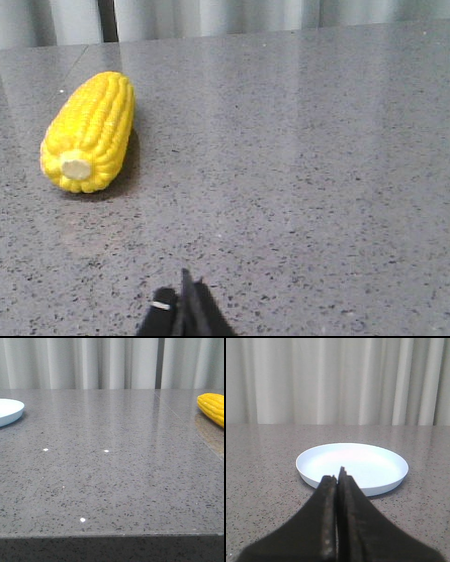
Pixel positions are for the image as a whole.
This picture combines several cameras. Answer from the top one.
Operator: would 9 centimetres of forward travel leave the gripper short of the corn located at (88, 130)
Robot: Yes
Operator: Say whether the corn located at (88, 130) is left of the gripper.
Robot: Yes
